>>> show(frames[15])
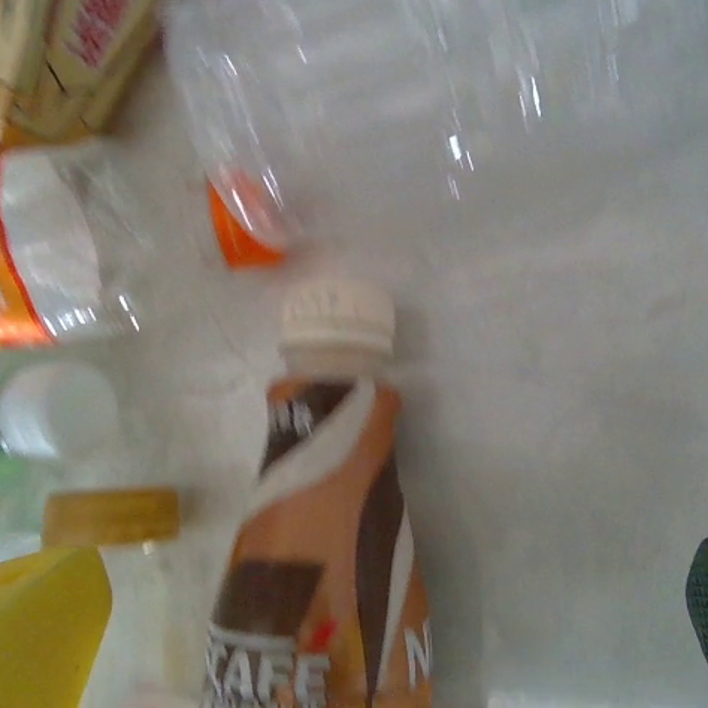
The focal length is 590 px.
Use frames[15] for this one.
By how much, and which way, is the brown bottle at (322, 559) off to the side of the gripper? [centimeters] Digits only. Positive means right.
-1.7
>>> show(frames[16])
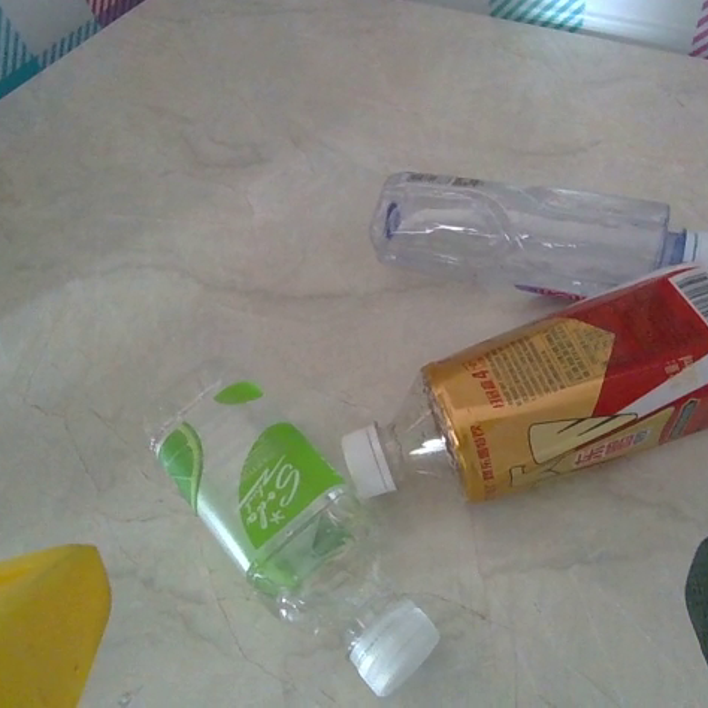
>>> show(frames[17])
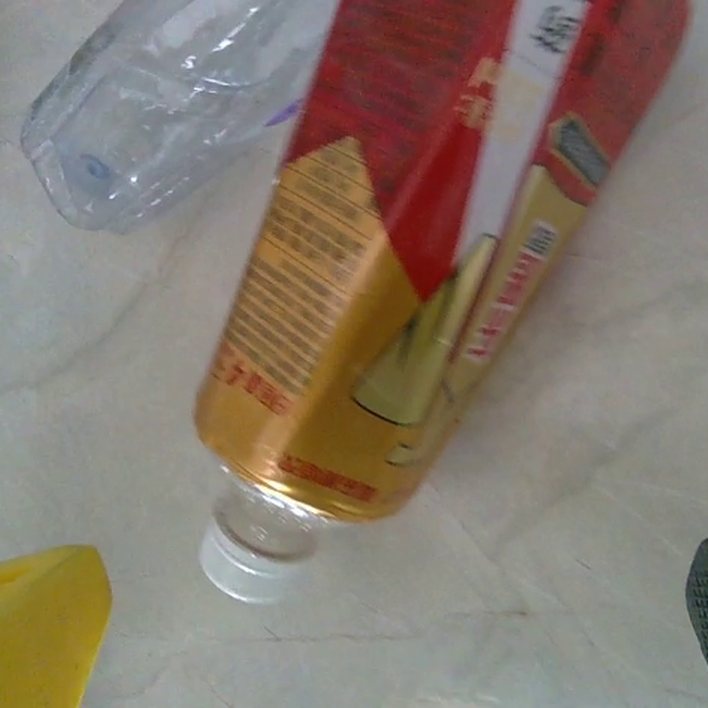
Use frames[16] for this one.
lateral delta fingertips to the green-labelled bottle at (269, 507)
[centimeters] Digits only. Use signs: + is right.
-4.9
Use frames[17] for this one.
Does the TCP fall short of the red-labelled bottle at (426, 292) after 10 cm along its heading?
No
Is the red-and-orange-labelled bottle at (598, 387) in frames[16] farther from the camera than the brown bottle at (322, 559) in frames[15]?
Yes
